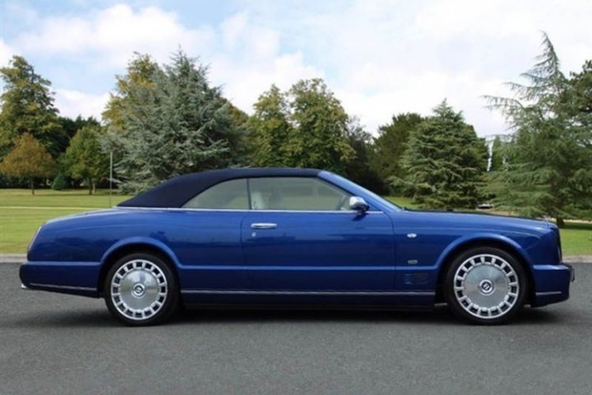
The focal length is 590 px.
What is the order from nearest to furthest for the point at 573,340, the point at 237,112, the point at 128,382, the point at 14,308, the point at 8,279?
the point at 128,382
the point at 573,340
the point at 14,308
the point at 8,279
the point at 237,112

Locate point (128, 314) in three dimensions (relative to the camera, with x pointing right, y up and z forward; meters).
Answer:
(-1.49, -1.05, 5.29)

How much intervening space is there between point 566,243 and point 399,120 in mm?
61806

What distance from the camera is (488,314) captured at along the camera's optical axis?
5.21 meters

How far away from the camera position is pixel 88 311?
20.4ft

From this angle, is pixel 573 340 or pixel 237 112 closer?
pixel 573 340

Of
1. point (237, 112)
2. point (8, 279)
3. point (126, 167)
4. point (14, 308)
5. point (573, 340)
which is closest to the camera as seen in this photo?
point (573, 340)

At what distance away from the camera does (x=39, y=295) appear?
23.4 ft

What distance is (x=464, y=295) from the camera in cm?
521

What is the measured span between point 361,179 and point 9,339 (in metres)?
73.6

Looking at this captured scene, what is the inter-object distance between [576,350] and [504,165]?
2085cm

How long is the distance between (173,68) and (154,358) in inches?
924

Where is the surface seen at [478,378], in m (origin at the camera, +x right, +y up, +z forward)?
(1.17, -1.16, 3.79)

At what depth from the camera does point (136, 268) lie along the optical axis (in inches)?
208

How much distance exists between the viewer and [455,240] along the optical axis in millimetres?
5203

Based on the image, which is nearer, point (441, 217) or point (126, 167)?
point (441, 217)

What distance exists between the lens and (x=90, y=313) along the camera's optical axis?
6.12 meters

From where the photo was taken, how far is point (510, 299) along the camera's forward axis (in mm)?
5199

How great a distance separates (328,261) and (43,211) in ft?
88.7

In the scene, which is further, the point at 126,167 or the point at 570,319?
the point at 126,167

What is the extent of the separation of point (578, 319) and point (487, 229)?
133 cm

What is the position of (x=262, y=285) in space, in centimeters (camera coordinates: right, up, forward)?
(-29, -77, 523)

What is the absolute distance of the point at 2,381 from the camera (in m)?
3.79
